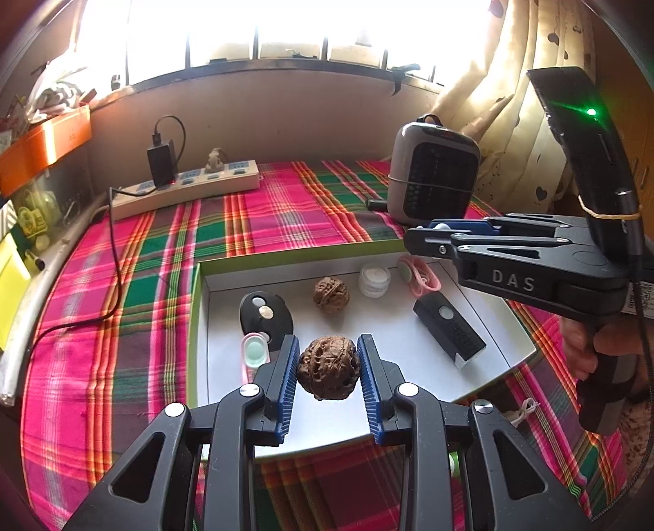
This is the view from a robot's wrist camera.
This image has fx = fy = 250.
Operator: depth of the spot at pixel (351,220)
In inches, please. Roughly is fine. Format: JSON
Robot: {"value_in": 12}
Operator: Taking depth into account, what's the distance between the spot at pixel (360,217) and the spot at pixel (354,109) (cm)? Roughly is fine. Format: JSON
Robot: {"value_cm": 31}
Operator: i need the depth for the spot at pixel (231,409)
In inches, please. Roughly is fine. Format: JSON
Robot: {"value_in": 3}
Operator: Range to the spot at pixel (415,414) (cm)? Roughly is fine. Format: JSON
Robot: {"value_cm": 7}
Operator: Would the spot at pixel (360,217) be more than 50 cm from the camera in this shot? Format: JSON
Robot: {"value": false}
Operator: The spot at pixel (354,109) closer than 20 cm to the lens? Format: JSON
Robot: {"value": false}
